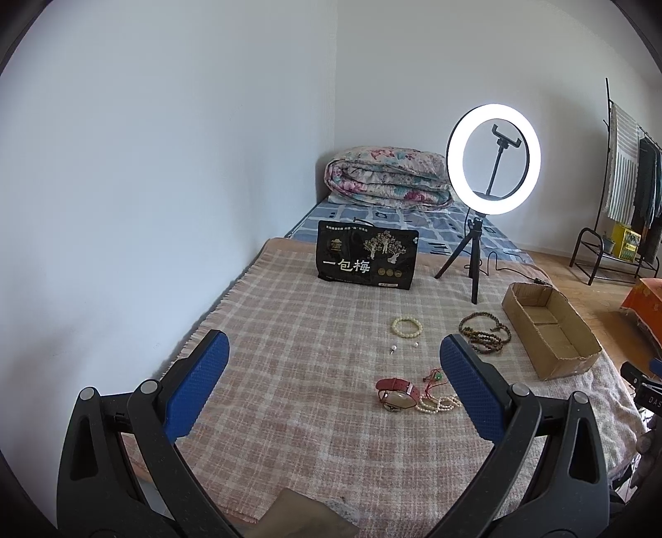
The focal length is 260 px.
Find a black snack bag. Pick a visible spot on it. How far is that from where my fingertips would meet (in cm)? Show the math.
Where the fingertips would meet: at (330, 327), depth: about 13.1 cm
Black snack bag: at (355, 253), depth: about 59.5 cm
Forward = object depth - fingertip depth = 59.5 - 13.1 = 46.4 cm
Right of the fingertips: about 5.6 cm
Down from the fingertips: about -5.3 cm
Total distance = sqrt(forward^2 + right^2 + down^2) = sqrt(46.4^2 + 5.6^2 + (-5.3)^2) = 47.0 cm
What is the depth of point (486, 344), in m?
0.401
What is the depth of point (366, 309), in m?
0.525
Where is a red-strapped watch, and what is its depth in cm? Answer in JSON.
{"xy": [398, 395], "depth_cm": 29.6}
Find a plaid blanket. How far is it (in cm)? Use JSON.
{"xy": [293, 415], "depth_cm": 30.2}
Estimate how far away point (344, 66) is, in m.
1.393
